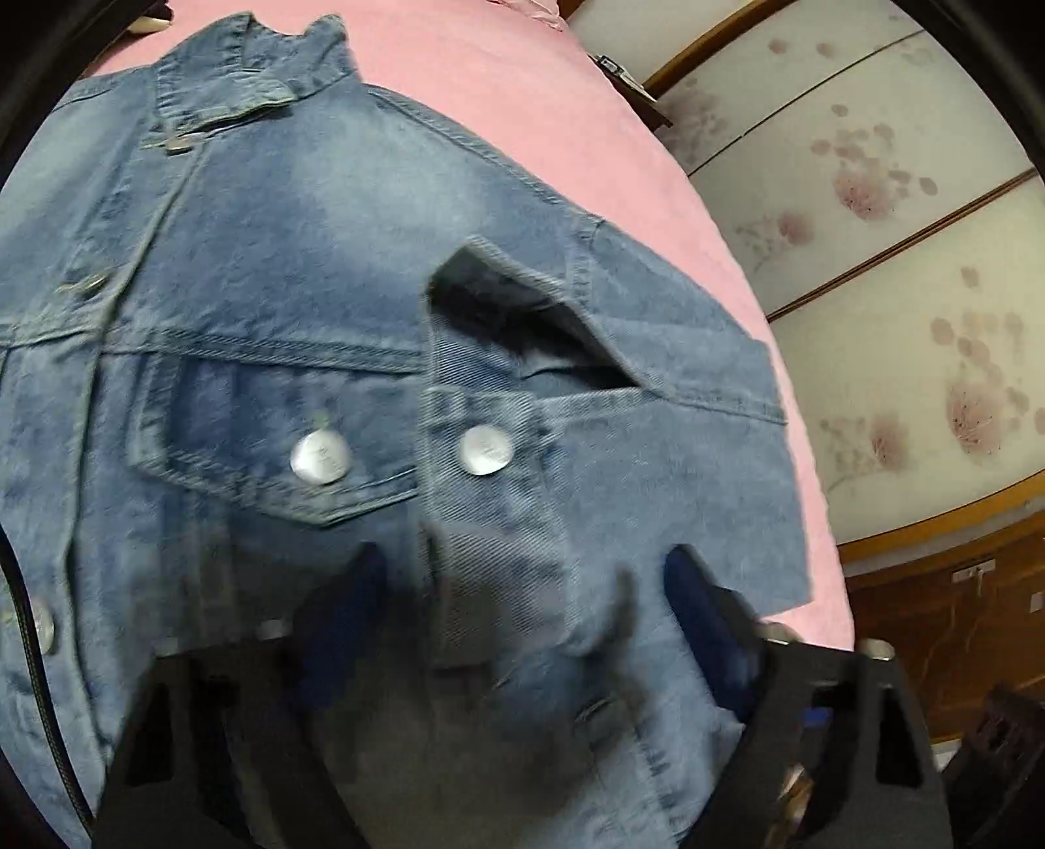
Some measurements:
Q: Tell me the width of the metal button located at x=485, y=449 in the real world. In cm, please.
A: 1.8 cm.
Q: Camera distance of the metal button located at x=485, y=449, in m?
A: 0.124 m.
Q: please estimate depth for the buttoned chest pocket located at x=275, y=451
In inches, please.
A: 3.6 in.
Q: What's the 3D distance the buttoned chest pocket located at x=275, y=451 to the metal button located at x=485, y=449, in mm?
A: 63 mm.
